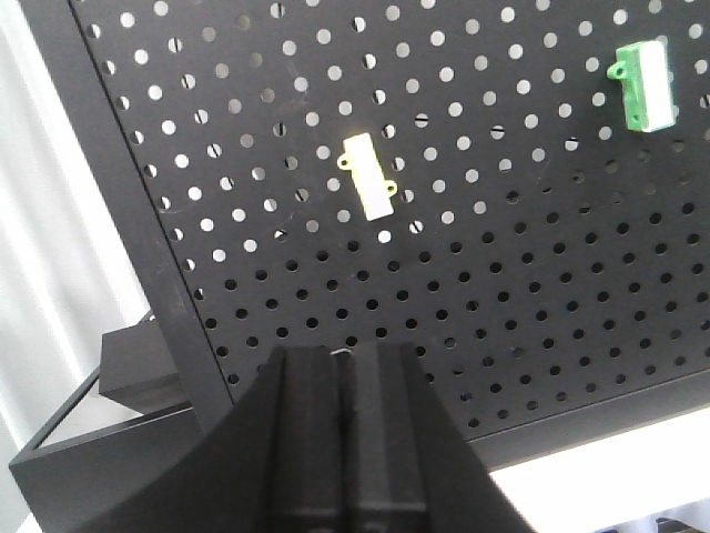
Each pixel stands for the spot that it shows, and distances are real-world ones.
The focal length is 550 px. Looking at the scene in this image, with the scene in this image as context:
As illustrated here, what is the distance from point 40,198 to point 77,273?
5.77 inches

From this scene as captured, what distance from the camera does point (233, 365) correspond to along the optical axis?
27.3cm

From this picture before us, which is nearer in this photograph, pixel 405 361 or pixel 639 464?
pixel 405 361

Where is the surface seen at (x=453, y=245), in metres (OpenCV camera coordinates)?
(0.053, 0.002, 0.265)

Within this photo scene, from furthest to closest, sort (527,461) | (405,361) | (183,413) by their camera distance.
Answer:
(183,413), (527,461), (405,361)

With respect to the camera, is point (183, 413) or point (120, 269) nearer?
point (183, 413)

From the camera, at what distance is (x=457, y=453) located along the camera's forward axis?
76 millimetres

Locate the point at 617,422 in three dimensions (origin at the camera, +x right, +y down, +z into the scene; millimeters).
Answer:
(143, 95, 289)

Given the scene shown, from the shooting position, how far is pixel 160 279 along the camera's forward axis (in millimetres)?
260

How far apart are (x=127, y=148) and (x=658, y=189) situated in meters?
0.246

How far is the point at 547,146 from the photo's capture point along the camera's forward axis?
25.2 centimetres

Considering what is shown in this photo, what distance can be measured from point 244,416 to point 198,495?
0.064 ft

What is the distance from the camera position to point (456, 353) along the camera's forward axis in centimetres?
27.5

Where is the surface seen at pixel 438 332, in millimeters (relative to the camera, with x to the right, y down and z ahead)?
(47, 45, 272)

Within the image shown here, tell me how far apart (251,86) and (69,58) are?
7.8 cm

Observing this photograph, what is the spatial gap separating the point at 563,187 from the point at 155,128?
0.616 ft

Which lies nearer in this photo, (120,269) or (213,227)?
(213,227)

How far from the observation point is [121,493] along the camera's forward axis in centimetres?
32.4

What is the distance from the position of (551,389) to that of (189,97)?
0.227m

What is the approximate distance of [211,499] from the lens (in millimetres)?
63

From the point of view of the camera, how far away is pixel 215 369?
27.2 cm

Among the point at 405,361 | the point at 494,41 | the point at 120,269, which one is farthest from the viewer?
the point at 120,269

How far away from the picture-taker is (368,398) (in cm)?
9.0
